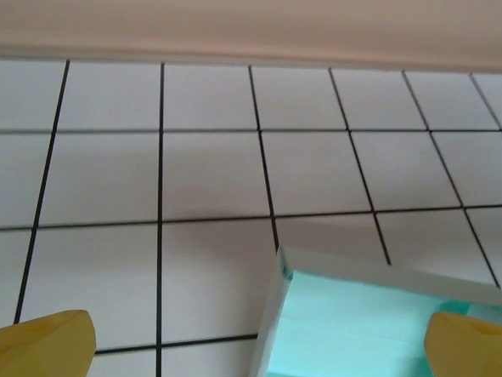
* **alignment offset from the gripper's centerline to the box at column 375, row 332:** right by 8.3 centimetres, then down by 11.2 centimetres
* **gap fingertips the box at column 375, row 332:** 17.3 centimetres
